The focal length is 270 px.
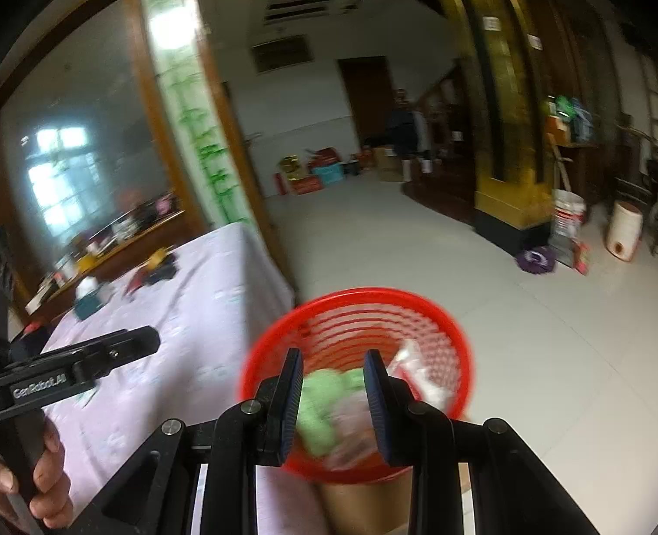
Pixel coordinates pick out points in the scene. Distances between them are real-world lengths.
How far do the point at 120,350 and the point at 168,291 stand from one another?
474 millimetres

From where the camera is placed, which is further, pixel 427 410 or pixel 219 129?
pixel 219 129

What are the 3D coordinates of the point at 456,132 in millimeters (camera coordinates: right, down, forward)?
(1462, -1587, 2548)

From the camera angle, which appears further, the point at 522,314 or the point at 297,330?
the point at 522,314

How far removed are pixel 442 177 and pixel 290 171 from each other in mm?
2538

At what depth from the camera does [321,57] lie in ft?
11.49

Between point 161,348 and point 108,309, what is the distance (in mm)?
421

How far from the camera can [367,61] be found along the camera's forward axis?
3663mm

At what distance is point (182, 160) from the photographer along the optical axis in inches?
36.58

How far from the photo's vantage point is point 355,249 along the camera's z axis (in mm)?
2087

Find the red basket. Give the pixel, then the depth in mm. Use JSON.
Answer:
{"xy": [460, 360], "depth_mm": 196}

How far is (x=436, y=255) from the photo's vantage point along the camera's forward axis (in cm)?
173.1

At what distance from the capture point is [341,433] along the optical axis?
0.733 ft

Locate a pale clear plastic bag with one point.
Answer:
(358, 426)

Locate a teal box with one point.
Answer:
(88, 305)

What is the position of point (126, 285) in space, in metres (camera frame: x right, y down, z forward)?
(-0.639, 0.044, 0.665)

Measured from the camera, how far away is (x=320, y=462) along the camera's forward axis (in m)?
0.19

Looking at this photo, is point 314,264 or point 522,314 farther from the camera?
point 314,264

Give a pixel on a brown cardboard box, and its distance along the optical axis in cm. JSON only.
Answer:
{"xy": [367, 508], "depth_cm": 22.1}

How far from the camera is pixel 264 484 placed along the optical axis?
159 mm

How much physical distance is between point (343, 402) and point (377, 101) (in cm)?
498.0
